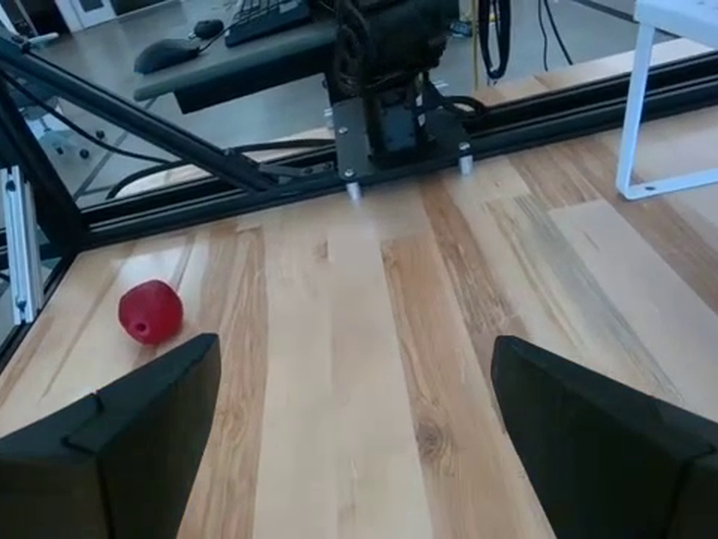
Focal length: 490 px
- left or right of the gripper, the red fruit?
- left
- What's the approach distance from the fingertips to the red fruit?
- 22.1 centimetres
